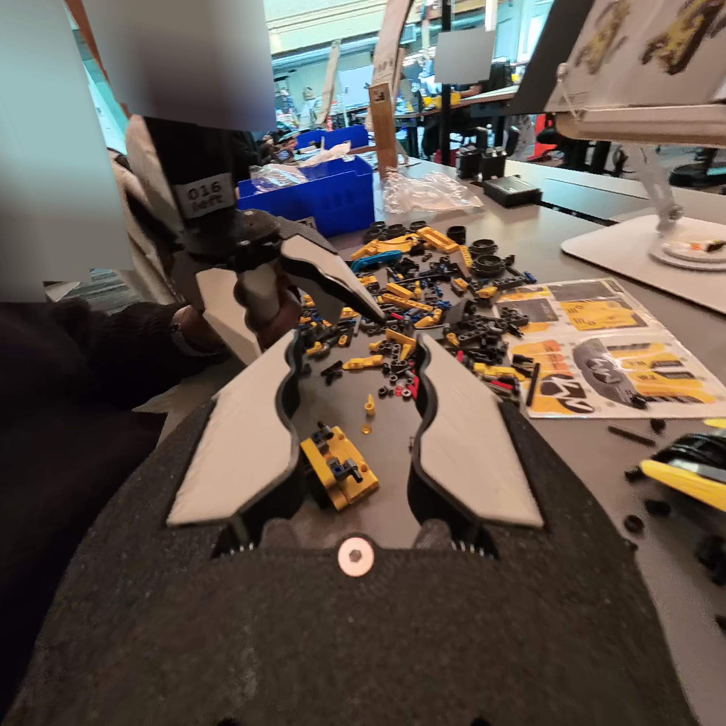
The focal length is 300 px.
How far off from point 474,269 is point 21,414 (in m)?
0.444

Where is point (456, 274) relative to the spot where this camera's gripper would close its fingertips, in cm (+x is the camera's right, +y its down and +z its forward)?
(12.1, -10.1, 24.3)

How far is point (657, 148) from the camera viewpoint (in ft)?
9.305

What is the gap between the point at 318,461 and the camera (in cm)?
19.5

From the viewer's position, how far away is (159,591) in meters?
0.051

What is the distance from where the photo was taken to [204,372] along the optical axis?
0.345 m

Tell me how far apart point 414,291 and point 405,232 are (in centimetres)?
22.0

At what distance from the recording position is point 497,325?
29.4cm

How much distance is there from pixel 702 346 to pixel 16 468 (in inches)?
19.62

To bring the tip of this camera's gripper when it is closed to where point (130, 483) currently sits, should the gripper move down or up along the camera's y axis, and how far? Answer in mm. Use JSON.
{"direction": "down", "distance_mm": 42}

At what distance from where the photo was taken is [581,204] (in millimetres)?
503

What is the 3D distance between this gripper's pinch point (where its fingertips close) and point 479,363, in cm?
14.5

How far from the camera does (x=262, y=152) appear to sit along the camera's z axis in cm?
101.4

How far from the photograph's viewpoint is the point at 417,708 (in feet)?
0.123

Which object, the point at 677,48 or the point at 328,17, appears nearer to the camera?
the point at 677,48

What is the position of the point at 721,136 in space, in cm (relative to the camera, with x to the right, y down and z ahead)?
(25.4, -16.1, 21.6)

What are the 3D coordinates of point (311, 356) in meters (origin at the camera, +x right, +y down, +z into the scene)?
(-0.054, -0.007, 0.321)

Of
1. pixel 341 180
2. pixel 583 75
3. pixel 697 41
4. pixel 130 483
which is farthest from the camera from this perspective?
pixel 341 180

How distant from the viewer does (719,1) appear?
21.7 cm

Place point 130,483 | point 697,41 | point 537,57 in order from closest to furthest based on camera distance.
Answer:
point 130,483 → point 697,41 → point 537,57

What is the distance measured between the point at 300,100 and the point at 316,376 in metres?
6.451

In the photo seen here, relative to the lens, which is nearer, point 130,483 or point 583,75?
point 130,483

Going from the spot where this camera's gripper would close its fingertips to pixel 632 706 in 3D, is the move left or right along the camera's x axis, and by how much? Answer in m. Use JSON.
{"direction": "right", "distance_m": 0.034}

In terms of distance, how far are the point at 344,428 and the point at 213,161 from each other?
0.210m

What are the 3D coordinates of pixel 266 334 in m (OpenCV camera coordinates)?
(-0.085, -0.025, 0.270)

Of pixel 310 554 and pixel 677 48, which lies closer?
pixel 310 554

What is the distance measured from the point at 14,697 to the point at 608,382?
0.403 meters
